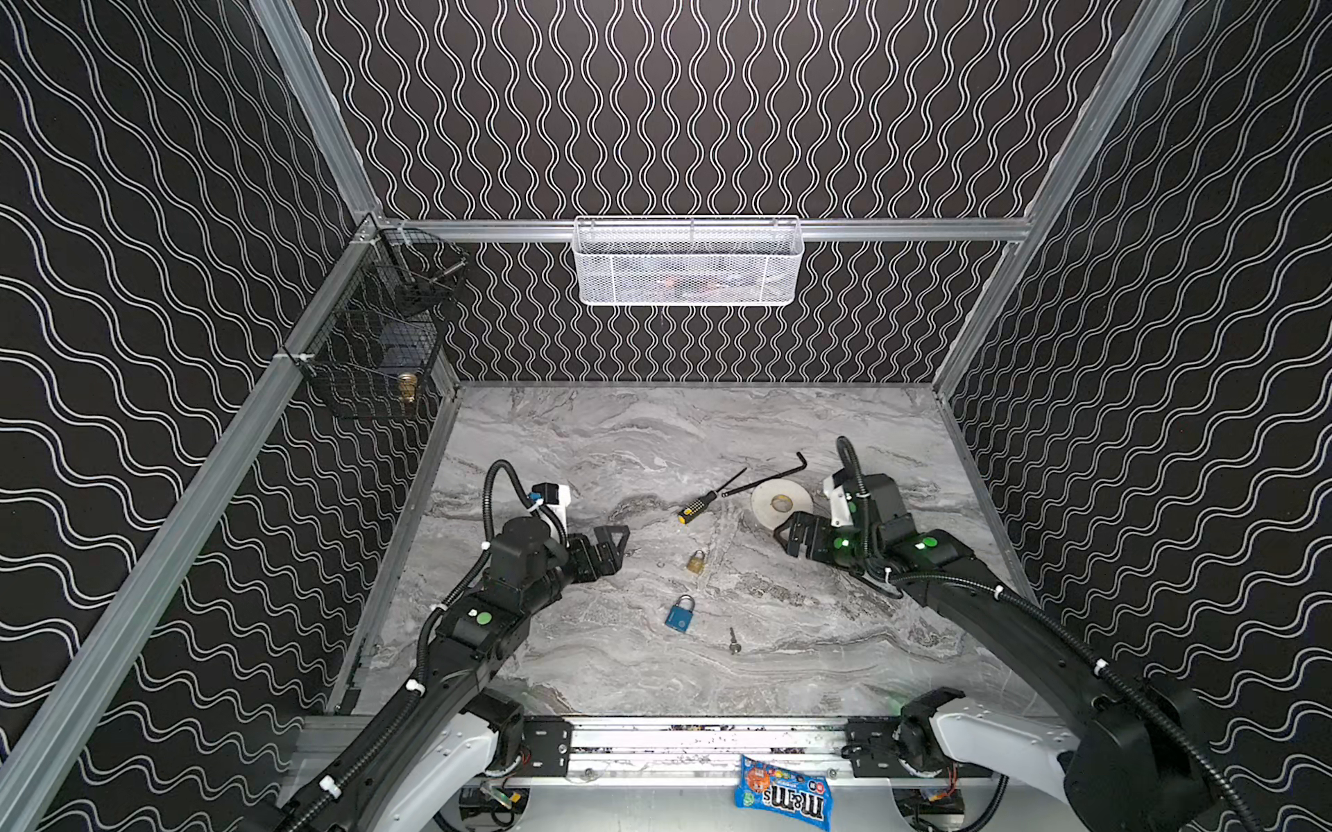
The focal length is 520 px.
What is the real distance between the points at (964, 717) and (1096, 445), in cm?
48.1
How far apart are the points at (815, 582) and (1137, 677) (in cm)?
51.2
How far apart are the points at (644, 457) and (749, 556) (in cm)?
30.5
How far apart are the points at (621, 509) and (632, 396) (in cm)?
30.6
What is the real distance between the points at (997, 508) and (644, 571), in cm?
73.9
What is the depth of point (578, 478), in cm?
106.4
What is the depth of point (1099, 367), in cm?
79.9
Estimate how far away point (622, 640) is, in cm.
85.9
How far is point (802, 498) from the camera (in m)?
1.023
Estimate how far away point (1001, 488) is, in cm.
104.2
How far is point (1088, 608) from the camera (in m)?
0.819
